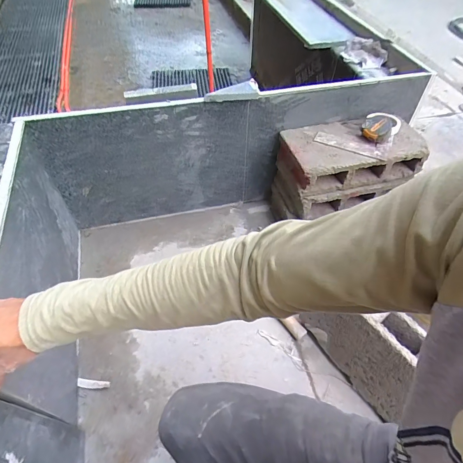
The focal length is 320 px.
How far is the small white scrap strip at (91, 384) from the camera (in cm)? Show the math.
Edges: (77, 382), (109, 387)
True size ≈ 7.8 cm
Size in the image = √((109 − 77)² + (387 − 382)²) = 32 px
Depth = focal length × true size ÷ size in the image = 320 × 7.8 ÷ 32 = 78.0 cm
